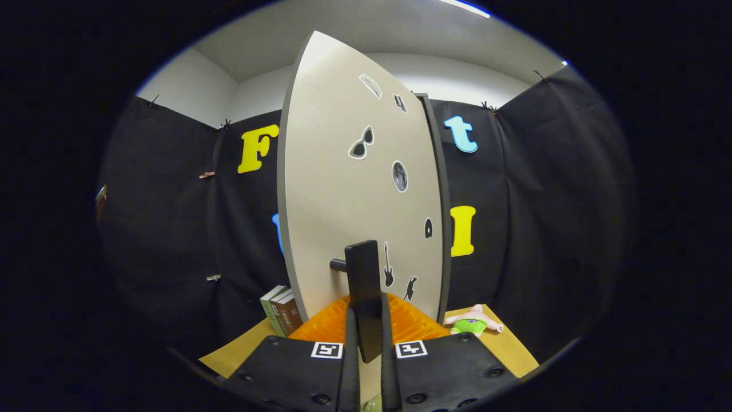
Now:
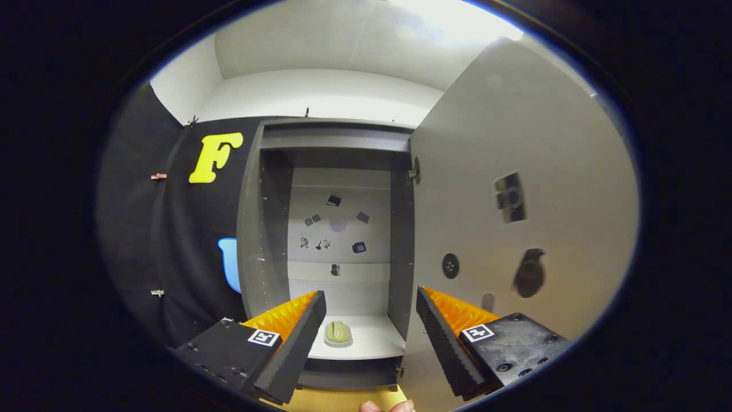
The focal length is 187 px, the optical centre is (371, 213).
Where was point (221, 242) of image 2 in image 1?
[274, 218]
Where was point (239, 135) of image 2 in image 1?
[274, 126]
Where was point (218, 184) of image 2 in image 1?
[264, 170]
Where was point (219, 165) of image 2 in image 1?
[263, 153]
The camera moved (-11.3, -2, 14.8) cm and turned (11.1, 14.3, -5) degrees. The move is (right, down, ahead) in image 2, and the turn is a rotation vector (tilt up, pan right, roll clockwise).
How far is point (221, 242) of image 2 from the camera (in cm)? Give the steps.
Match in image 1: (274, 218)
Lens distortion: too large to triangulate
Depth ≈ 56.1 cm
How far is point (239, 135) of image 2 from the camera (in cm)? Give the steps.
Match in image 1: (274, 126)
Lens distortion: too large to triangulate
Depth ≈ 64.6 cm
